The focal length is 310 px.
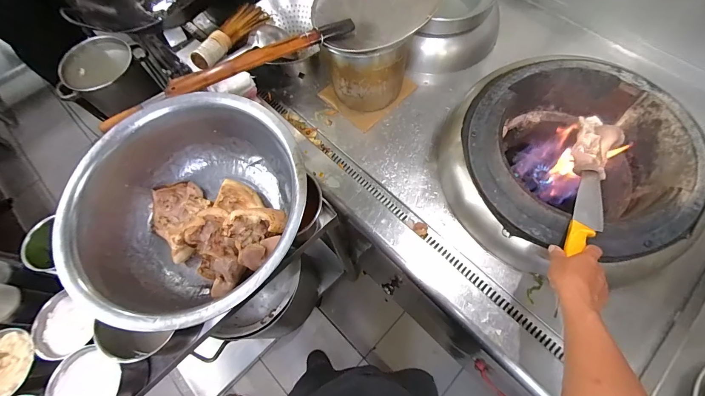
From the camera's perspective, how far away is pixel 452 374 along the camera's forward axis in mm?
1194

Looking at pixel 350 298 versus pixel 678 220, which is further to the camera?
pixel 350 298

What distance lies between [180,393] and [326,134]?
1.19 m

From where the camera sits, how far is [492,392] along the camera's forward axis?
109.6 centimetres

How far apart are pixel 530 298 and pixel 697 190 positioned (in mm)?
366

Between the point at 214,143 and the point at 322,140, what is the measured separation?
267mm

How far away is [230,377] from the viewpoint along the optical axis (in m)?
1.07

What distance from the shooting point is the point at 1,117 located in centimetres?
162.1

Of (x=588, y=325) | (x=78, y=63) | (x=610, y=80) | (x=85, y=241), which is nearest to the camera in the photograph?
(x=588, y=325)

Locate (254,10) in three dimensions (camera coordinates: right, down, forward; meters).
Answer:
(-0.266, -0.507, 0.848)

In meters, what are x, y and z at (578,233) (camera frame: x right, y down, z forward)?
(0.404, 0.064, 0.563)

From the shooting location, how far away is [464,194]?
735 millimetres

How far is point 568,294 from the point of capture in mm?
461

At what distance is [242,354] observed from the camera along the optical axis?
1096mm

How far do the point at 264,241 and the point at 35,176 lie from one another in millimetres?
1896

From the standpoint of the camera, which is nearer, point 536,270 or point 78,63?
point 536,270

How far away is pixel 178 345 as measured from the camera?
2.010 ft

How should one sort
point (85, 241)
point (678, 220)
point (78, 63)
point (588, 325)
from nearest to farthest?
point (588, 325), point (85, 241), point (678, 220), point (78, 63)

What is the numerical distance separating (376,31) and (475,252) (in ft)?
1.80

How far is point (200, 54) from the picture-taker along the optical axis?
0.75 m

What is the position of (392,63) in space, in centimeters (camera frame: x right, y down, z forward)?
(9.7, -32.6, 76.3)

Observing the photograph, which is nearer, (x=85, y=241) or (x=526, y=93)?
(x=85, y=241)

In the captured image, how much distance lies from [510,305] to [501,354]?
0.60m
